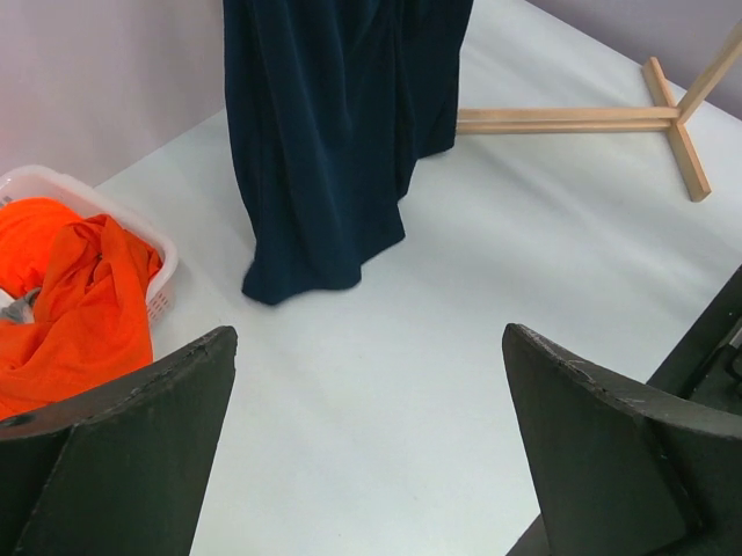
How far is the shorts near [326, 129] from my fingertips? ~35.9 cm
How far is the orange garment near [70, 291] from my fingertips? ~39.4 cm
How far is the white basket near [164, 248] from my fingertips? ~40.7 cm
